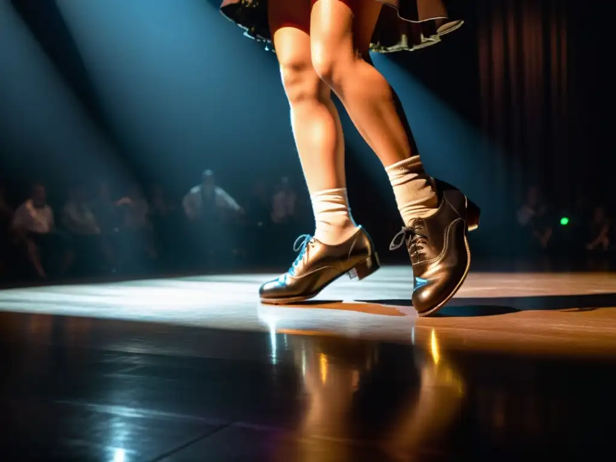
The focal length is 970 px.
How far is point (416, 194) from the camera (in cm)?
180.8
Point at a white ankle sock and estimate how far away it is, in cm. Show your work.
Position in the image: (412, 189)
Edge pixels: (402, 160), (423, 217)
Size in pixels = √((423 - 402)² + (217 - 160)²) = 61 px
Real size ≈ 11.3 cm
Distance from the camera = focal length · real size / size in pixels = 970 · 11.3 / 61 = 179.7 cm
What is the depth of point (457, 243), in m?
1.761
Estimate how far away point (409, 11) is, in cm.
179.6
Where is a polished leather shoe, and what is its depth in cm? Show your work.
Position in the image: (440, 249)
Edge pixels: (424, 314), (455, 187)
Size in pixels = √((455 - 424)² + (314 - 187)²) = 131 px
Real size ≈ 23.7 cm
Distance from the camera = focal length · real size / size in pixels = 970 · 23.7 / 131 = 175.5 cm
